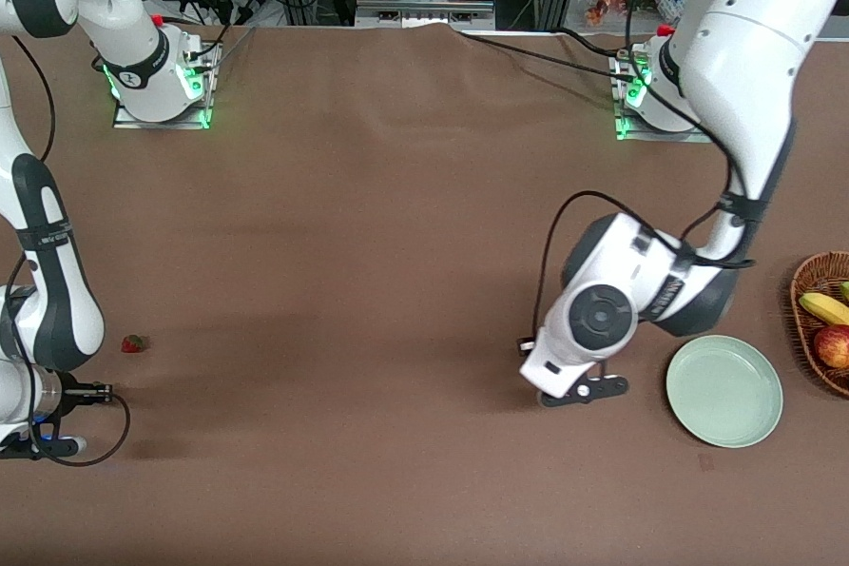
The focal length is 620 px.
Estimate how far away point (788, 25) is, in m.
0.586
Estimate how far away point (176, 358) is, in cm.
110.3
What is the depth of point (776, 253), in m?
1.164
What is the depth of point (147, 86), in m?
1.182
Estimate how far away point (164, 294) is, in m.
1.142
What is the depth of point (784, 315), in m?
1.119
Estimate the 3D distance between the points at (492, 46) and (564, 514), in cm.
95.2
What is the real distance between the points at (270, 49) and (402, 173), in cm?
41.6
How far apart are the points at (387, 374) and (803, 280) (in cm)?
77.2
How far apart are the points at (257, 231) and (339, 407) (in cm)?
38.3
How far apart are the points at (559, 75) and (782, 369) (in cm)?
72.3
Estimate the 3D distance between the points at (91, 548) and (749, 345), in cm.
116.3
